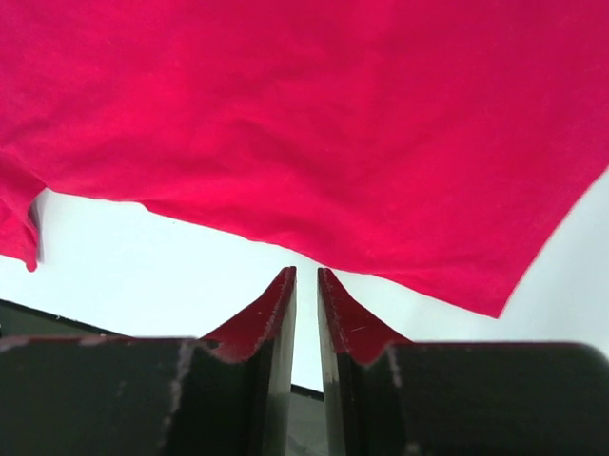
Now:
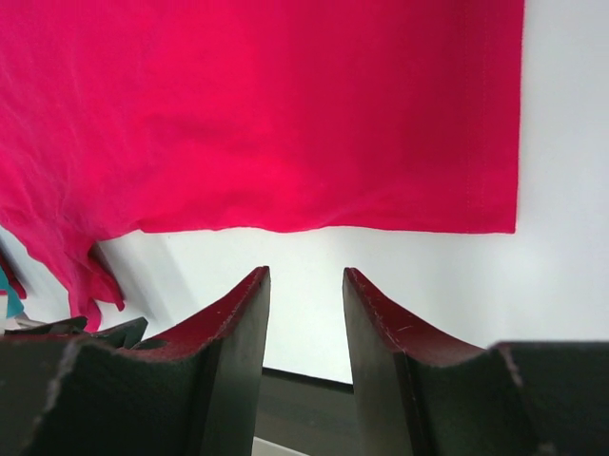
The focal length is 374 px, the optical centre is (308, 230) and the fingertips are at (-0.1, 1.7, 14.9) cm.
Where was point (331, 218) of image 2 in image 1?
[383, 272]
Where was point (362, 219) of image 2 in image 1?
[405, 280]
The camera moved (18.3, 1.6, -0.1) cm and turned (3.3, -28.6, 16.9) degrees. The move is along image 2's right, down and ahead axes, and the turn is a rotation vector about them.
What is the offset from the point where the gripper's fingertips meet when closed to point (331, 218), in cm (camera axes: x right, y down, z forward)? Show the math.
In image 1: (383, 272)
Lens distortion: small
With the camera's turn undone = (383, 272) rotated by (-3.3, 28.6, -16.9) degrees = (637, 245)
Shift in x = 637 - 331 = 306 px
Pixels from centre = 637 - 308 = 329 px
Depth = (focal length * move right - pixels from centre * move ahead) / shift = (374 * 18.3 - 329 * (-0.1)) / 306 = (6844.2 - (-32.9)) / 306 = 6877.1 / 306 = 22.5 cm
Right of the camera = (x - centre x) * depth / focal length = (331 - 308) * 22.5 / 374 = 1.4 cm
Down from the camera = (y - centre y) * depth / focal length = (218 - 230) * 22.5 / 374 = -0.7 cm
Offset = (right, down, depth) - fingertips = (1.4, -0.7, 22.5) - (-0.1, 1.7, 14.9) = (1.5, -2.4, 7.6) cm
Between the fingers? no
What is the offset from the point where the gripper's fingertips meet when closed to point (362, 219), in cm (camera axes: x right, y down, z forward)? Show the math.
In image 1: (405, 280)
Lens distortion: small
With the camera's turn undone = (405, 280) rotated by (-3.3, 28.6, -16.9) degrees = (678, 248)
Shift in x = 678 - 362 = 316 px
Pixels from centre = 678 - 308 = 370 px
Depth = (focal length * move right - pixels from centre * move ahead) / shift = (374 * 18.3 - 370 * (-0.1)) / 316 = (6844.2 - (-37)) / 316 = 6881.2 / 316 = 21.8 cm
Right of the camera = (x - centre x) * depth / focal length = (362 - 308) * 21.8 / 374 = 3.1 cm
Down from the camera = (y - centre y) * depth / focal length = (219 - 230) * 21.8 / 374 = -0.6 cm
Offset = (right, down, depth) - fingertips = (3.1, -0.6, 21.8) - (-0.1, 1.7, 14.9) = (3.2, -2.3, 6.9) cm
Between the fingers? no
